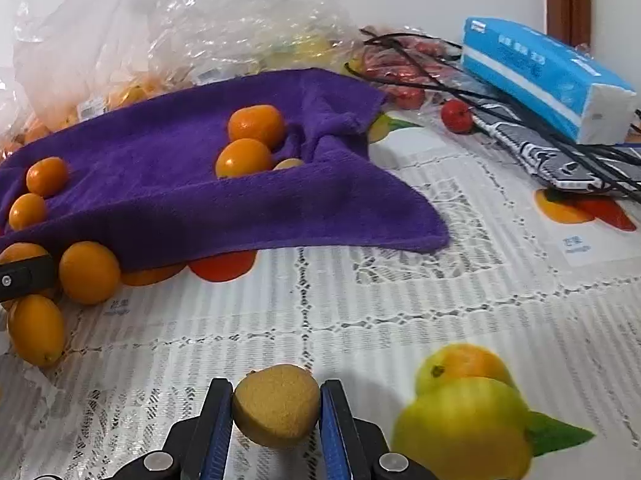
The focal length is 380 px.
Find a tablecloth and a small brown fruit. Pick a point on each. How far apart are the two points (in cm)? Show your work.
Tablecloth: at (452, 276), depth: about 16.0 cm
Small brown fruit: at (276, 412), depth: about 10.6 cm
Gap across the image: about 9.1 cm
Depth gap = 16.0 - 10.6 = 5.4 cm
Distance = sqrt(gap across the image^2 + depth gap^2) = sqrt(9.1^2 + 5.4^2) = 10.6 cm
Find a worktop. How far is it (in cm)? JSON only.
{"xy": [483, 276], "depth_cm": 15.5}
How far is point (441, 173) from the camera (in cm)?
21.2
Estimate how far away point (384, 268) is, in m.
0.17
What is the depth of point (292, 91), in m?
0.30
